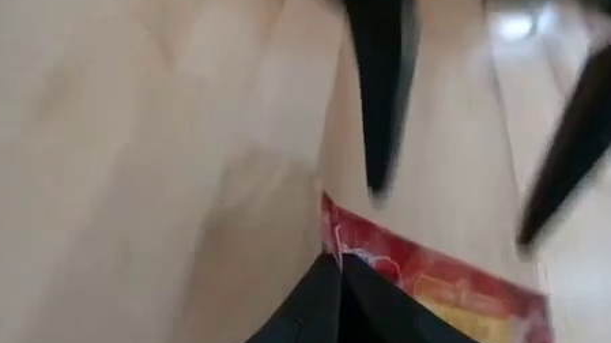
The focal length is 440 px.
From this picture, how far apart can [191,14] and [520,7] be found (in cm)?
34.8

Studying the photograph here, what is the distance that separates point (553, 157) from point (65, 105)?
0.189 m

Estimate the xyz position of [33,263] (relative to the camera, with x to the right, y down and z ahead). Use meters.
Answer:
(-0.096, 0.032, 0.152)

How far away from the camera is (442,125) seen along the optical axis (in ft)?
0.942

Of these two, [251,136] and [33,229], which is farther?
[251,136]

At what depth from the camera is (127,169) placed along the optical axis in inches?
7.33

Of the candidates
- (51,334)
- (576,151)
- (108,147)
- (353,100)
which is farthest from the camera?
(353,100)

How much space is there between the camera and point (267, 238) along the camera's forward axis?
19.2 cm

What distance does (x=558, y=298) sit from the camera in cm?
23.9

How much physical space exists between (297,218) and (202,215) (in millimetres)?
44

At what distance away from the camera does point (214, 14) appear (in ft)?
0.870

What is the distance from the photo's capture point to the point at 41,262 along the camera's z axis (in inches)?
6.02

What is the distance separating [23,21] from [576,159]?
0.237m

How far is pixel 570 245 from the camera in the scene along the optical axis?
0.881ft

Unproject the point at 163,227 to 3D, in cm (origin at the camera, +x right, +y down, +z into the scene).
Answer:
(-5.8, 2.3, 17.8)

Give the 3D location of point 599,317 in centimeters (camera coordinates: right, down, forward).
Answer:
(16.5, 8.2, 24.3)

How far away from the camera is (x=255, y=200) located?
0.201 m

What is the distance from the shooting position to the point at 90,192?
17.4 centimetres

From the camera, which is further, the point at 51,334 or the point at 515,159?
the point at 515,159

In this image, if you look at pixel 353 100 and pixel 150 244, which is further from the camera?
pixel 353 100

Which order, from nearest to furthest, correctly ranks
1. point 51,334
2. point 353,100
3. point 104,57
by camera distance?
point 51,334 < point 104,57 < point 353,100

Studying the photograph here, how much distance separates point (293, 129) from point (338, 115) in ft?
0.112

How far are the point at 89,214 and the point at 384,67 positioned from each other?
12.3cm
